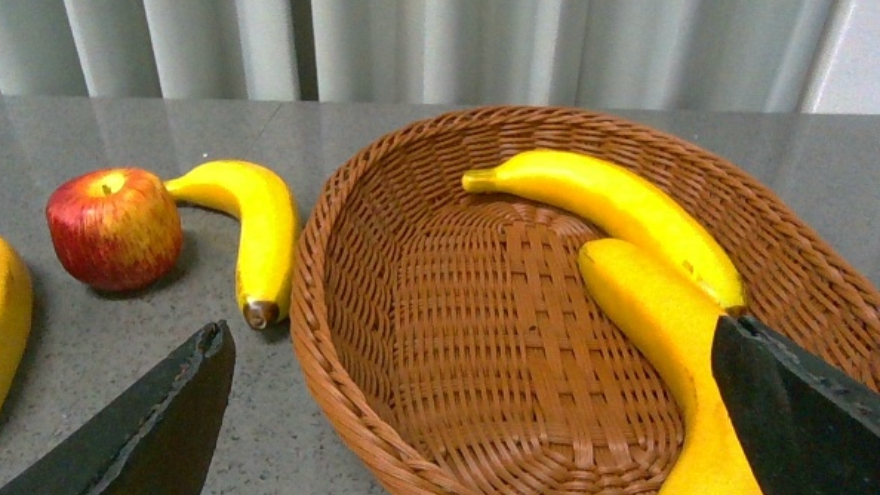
Operator: side-to-side offset of the wicker basket at pixel (377, 328) from fingertips
Robot: 24 mm to the left.
Operator: What's the range from the camera to the wicker basket at pixel (377, 328)?
Robot: Approximately 305 mm.
